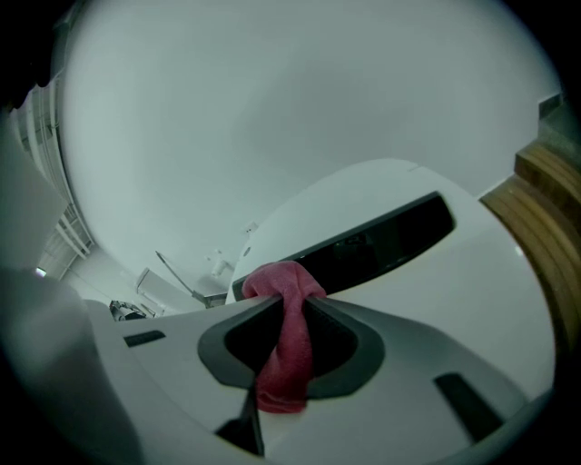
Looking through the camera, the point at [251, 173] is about 15 in away.
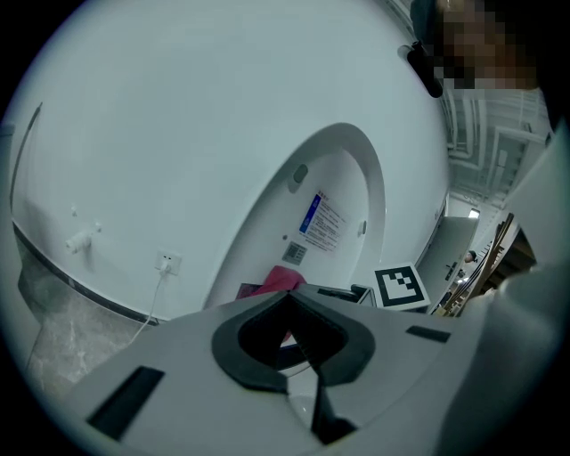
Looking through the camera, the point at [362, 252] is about 15 in away.
